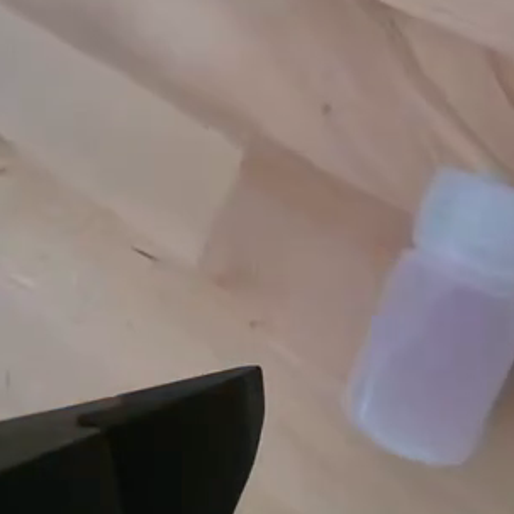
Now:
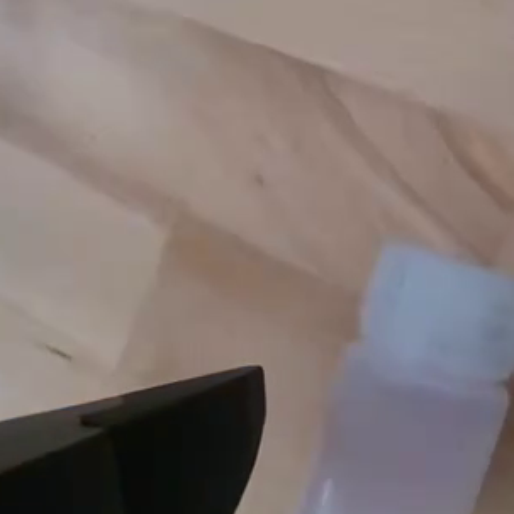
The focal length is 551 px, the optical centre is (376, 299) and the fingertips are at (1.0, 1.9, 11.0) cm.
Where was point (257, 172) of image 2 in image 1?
[325, 101]
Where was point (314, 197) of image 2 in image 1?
[375, 125]
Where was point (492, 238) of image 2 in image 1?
out of view
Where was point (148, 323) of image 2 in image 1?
[224, 231]
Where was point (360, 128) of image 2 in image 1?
[421, 62]
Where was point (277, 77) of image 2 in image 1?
[350, 14]
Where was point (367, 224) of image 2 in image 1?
[421, 150]
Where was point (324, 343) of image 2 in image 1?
[379, 253]
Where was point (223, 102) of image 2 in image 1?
[298, 36]
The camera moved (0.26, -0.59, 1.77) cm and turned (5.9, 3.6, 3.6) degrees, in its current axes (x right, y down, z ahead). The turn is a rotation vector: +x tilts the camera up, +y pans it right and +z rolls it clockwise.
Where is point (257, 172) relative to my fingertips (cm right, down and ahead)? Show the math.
Same point in image 1: (325, 101)
Lens distortion: small
Corrected for the turn = (325, 101) rotated by (-5.9, -3.6, -3.6) degrees = (282, 166)
Parallax in x = 282 - 257 = 25 px
Pixels from centre = 282 - 376 = -94 px
Depth = (focal length * move right - pixels from centre * move ahead) / parallax = (551 * 0.26 - (-94) * 1.77) / 25 = (143.26 - (-166.38)) / 25 = 309.64 / 25 = 12.4 cm
Right of the camera = (x - centre x) * depth / focal length = (257 - 376) * 12.4 / 551 = -2.7 cm
Down from the camera = (y - centre y) * depth / focal length = (172 - 299) * 12.4 / 551 = -2.9 cm
Offset = (right, down, depth) - fingertips = (-2.7, -2.9, 12.4) - (1.0, 1.9, 11.0) = (-3.7, -4.8, 1.4) cm
Is that point where the fingertips would close? no
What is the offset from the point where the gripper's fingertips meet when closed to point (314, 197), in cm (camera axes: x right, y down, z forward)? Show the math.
Same point in image 1: (375, 125)
Lens distortion: small
Corrected for the turn = (375, 125) rotated by (-5.9, -3.6, -3.6) degrees = (332, 187)
Parallax in x = 332 - 314 = 18 px
Pixels from centre = 332 - 376 = -44 px
Depth = (focal length * move right - pixels from centre * move ahead) / parallax = (551 * 0.26 - (-44) * 1.77) / 18 = (143.26 - (-77.88)) / 18 = 221.14 / 18 = 12.3 cm
Right of the camera = (x - centre x) * depth / focal length = (314 - 376) * 12.3 / 551 = -1.4 cm
Down from the camera = (y - centre y) * depth / focal length = (197 - 299) * 12.3 / 551 = -2.3 cm
Offset = (right, down, depth) - fingertips = (-1.4, -2.3, 12.3) - (1.0, 1.9, 11.0) = (-2.4, -4.2, 1.3) cm
Is that point where the fingertips would close? no
